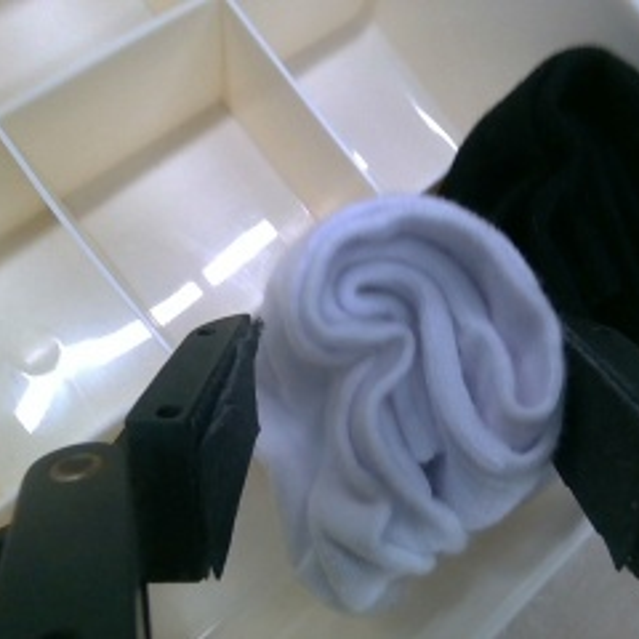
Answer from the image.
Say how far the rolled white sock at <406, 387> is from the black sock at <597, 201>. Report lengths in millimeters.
60 millimeters.
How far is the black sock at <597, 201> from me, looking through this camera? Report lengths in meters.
0.119 meters.
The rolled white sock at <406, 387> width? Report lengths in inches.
2.1 inches.
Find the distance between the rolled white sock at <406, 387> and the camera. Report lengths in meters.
0.096 meters.
